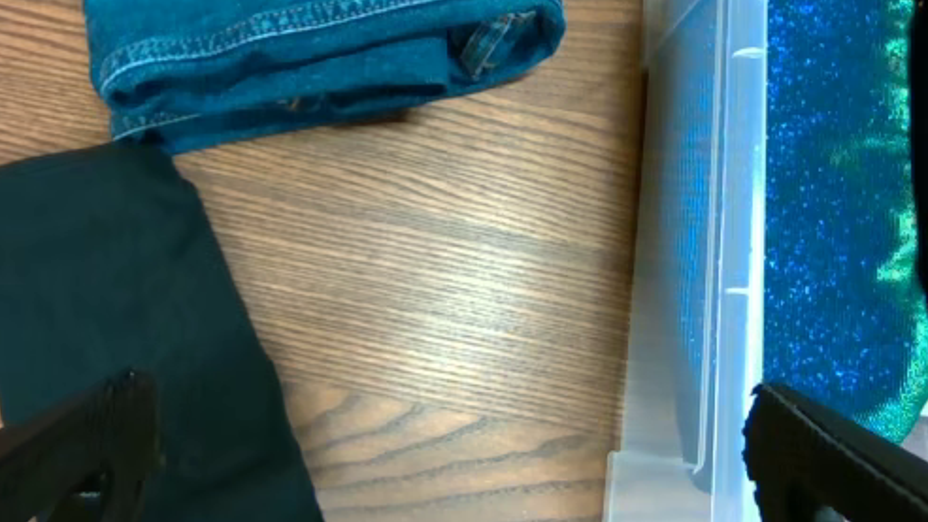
Which side of the black cloth at (100, 293) would you tap to send it away from the middle of the picture, left or right? Right
After spinning the image half a turn, is the black cloth at (100, 293) on the left-hand side? No
